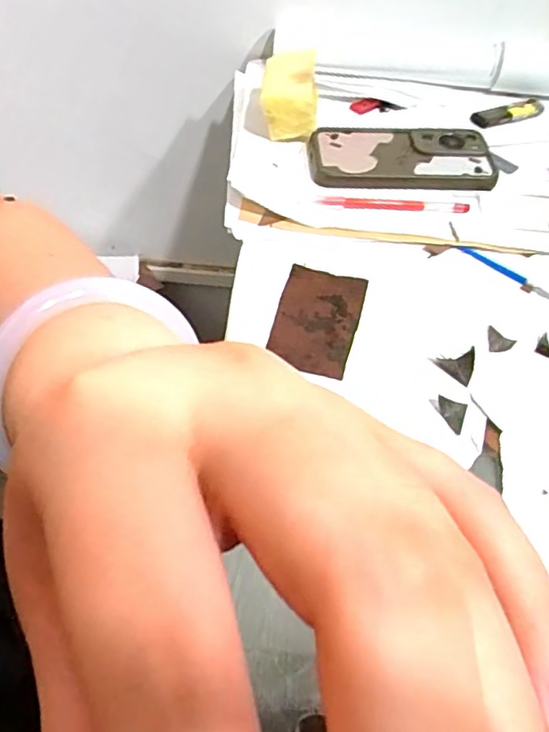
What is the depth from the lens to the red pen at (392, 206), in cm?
48.3
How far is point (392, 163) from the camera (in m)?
0.513
